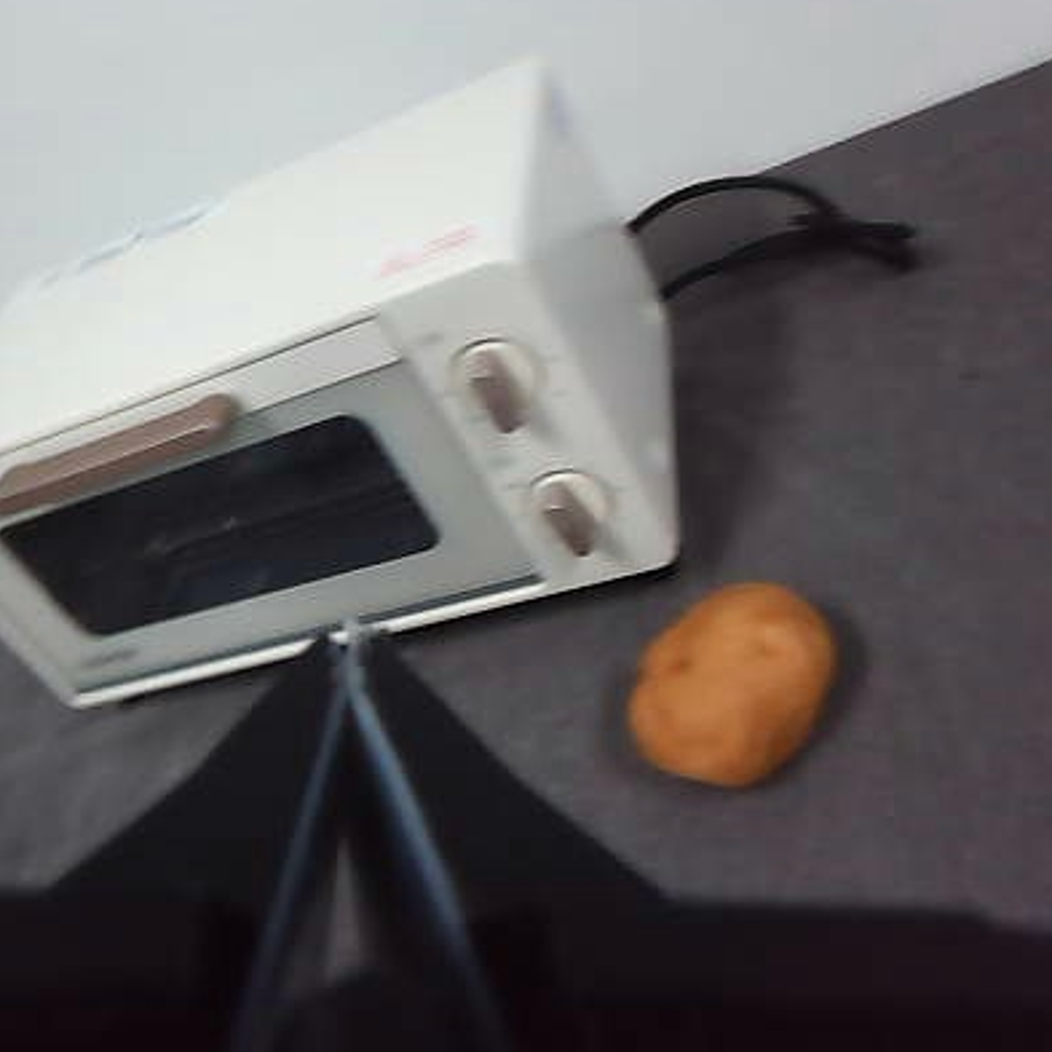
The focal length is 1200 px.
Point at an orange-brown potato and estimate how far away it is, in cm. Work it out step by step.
Position in the image: (732, 686)
Edge pixels: (692, 778), (772, 585)
Apparent span = sqrt((772 - 692)**2 + (778 - 585)**2) = 209 px
True span ~ 8.4 cm
Distance = focal length * true span / apparent span = 1200 * 8.4 / 209 = 48.2 cm
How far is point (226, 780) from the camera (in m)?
0.095
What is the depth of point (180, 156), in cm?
90.3
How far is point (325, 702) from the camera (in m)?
0.110
